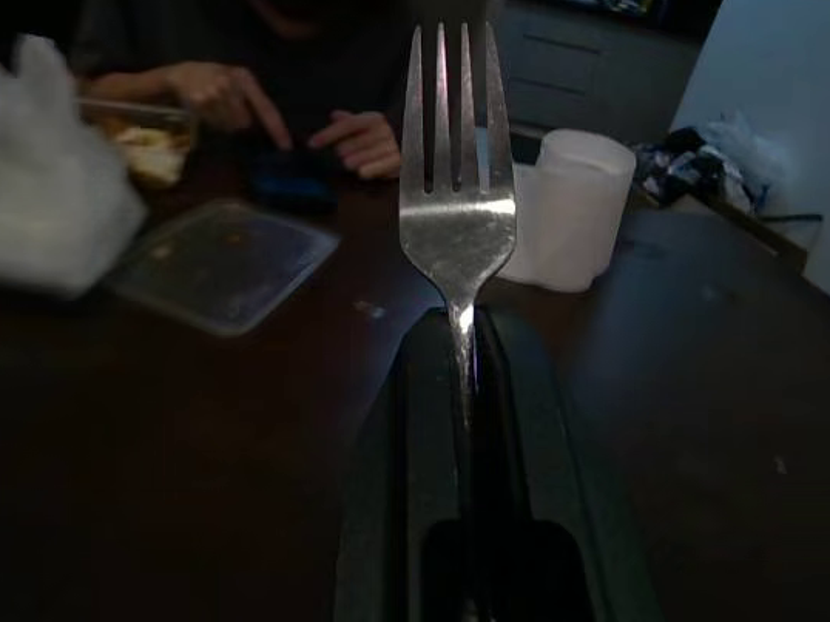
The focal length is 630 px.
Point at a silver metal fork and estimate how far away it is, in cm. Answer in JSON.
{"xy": [457, 219], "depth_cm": 12.2}
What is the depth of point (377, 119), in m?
0.642
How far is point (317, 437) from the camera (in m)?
0.309
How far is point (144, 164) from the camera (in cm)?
52.7
